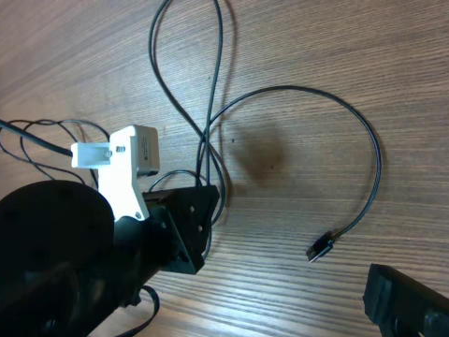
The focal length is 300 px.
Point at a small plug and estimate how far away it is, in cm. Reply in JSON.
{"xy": [322, 246], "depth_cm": 30.5}
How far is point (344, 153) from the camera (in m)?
0.28
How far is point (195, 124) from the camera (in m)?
0.36
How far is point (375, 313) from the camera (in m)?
0.09
